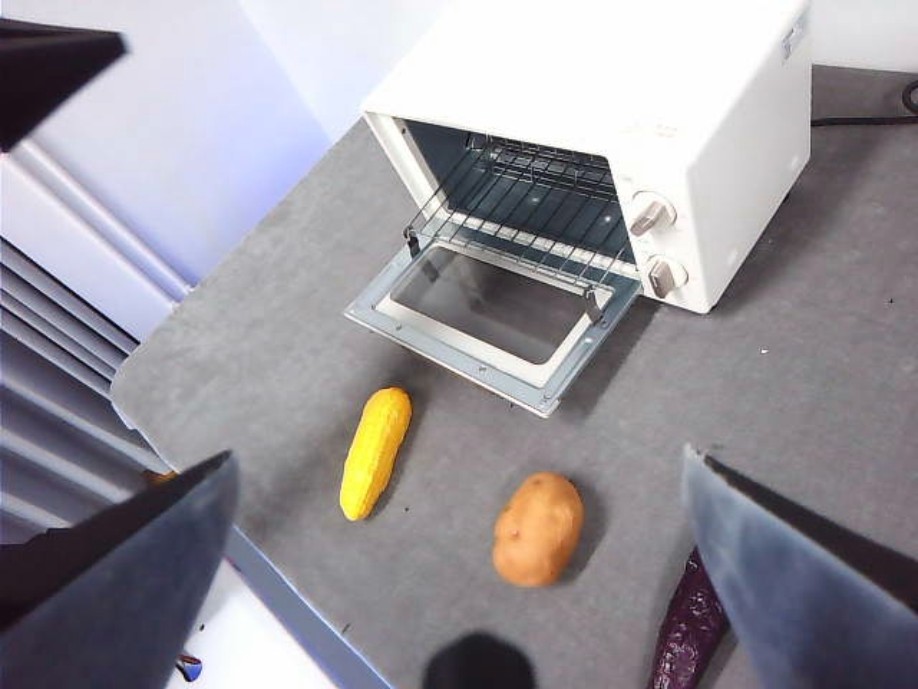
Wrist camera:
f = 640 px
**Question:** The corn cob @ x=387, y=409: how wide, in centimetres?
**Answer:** 4.2

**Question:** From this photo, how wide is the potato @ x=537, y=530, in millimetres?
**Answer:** 61

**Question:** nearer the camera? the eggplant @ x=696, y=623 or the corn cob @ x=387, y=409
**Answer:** eggplant

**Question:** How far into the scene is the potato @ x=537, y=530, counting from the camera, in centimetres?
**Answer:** 49.0

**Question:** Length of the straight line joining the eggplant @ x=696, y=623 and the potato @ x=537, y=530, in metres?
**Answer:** 0.124

